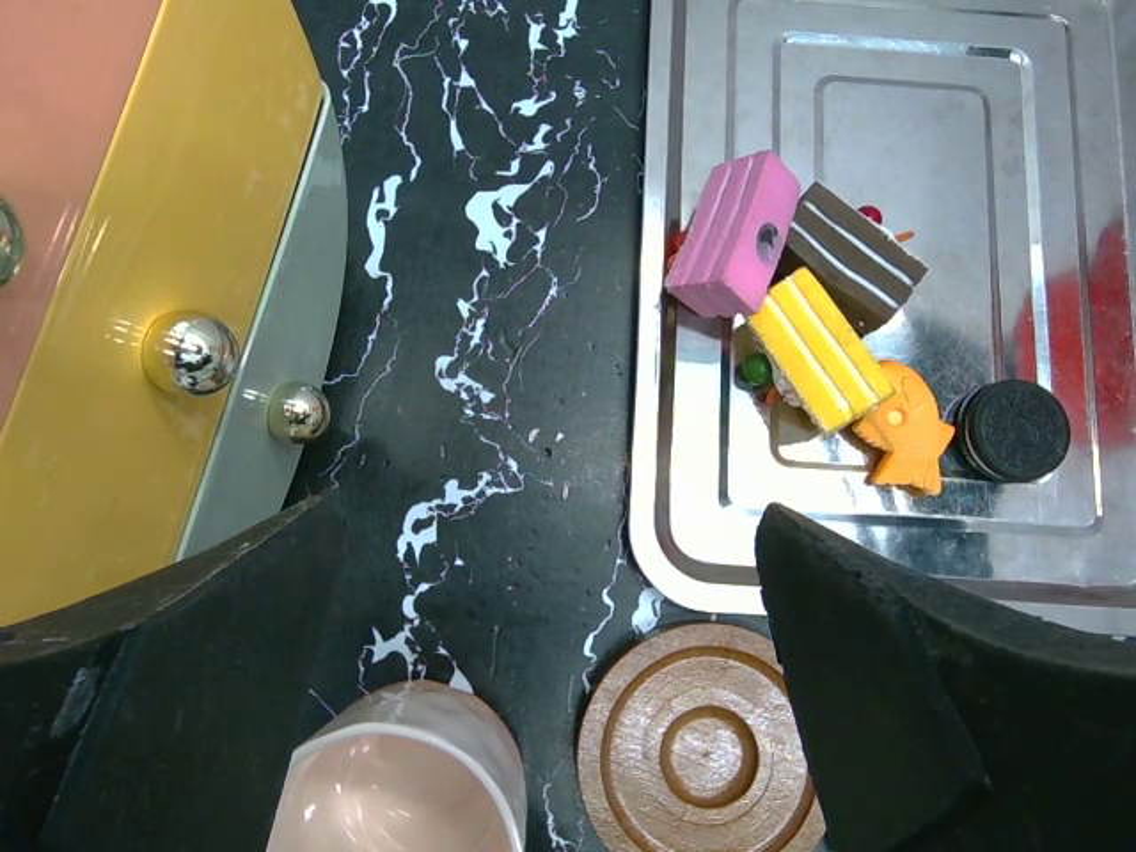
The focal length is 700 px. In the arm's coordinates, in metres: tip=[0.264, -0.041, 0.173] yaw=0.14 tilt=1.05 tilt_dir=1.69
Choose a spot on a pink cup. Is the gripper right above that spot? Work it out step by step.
Pink cup: at (405, 773)
Where the gripper would land: (539, 540)
Gap right in the picture ≈ -0.055 m
Gap up in the picture ≈ -0.094 m
Picture right, in the arm's axes = (cos(yaw), sin(yaw)) = (cos(0.14), sin(0.14)) = (0.990, 0.140)
Picture up, in the arm's axes = (-sin(yaw), cos(yaw)) = (-0.140, 0.990)
Move = gap right · picture right + gap up · picture up = -0.055 · (0.990, 0.140) + (-0.094) · (-0.140, 0.990) = (-0.041, -0.101) m
Target = tip + move = (0.264, -0.041) + (-0.041, -0.101) = (0.223, -0.142) m
Distance to move = √((-0.041)² + (-0.101)²) = 0.109 m
Lined up (within 0.02 m)? 0.109 ≥ 0.02, so no
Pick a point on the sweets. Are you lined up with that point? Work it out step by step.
Sweets: at (817, 347)
Where the gripper would land: (539, 540)
Gap right in the picture ≈ 0.113 m
Gap up in the picture ≈ 0.078 m
Picture right, in the arm's axes = (cos(yaw), sin(yaw)) = (cos(0.14), sin(0.14)) = (0.990, 0.140)
Picture up, in the arm's axes = (-sin(yaw), cos(yaw)) = (-0.140, 0.990)
Move = gap right · picture right + gap up · picture up = 0.113 · (0.990, 0.140) + 0.078 · (-0.140, 0.990) = (0.101, 0.093) m
Target = tip + move = (0.264, -0.041) + (0.101, 0.093) = (0.365, 0.052) m
Distance to move = √(0.101² + 0.093²) = 0.137 m
Lined up (within 0.02 m)? 0.137 ≥ 0.02, so no
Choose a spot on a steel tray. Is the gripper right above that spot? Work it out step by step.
Steel tray: at (1048, 107)
Where the gripper would land: (539, 540)
Gap right in the picture ≈ 0.252 m
Gap up in the picture ≈ 0.215 m
Picture right, in the arm's axes = (cos(yaw), sin(yaw)) = (cos(0.14), sin(0.14)) = (0.990, 0.140)
Picture up, in the arm's axes = (-sin(yaw), cos(yaw)) = (-0.140, 0.990)
Move = gap right · picture right + gap up · picture up = 0.252 · (0.990, 0.140) + 0.215 · (-0.140, 0.990) = (0.219, 0.248) m
Target = tip + move = (0.264, -0.041) + (0.219, 0.248) = (0.483, 0.207) m
Distance to move = √(0.219² + 0.248²) = 0.331 m
Lined up (within 0.02 m)? 0.331 ≥ 0.02, so no
